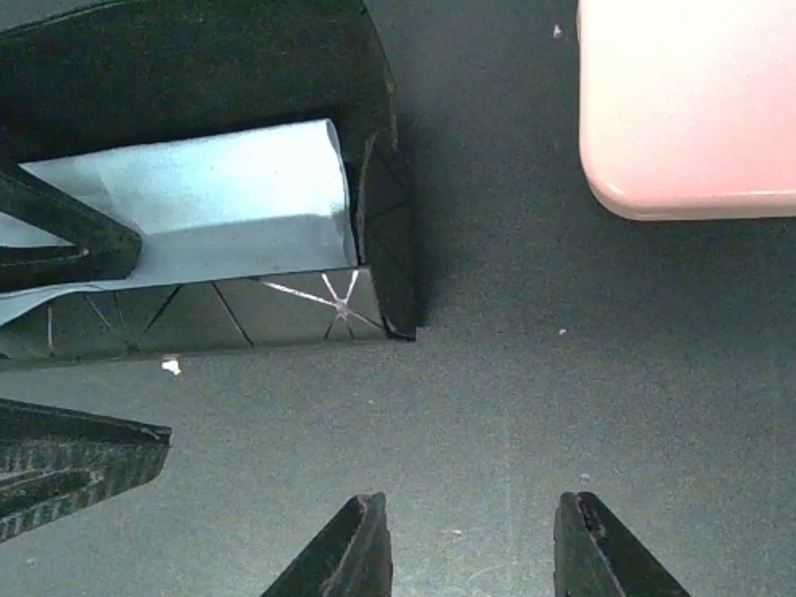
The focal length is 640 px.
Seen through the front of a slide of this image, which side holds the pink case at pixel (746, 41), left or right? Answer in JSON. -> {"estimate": "right"}
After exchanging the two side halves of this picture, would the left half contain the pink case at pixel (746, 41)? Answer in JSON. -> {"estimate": "yes"}
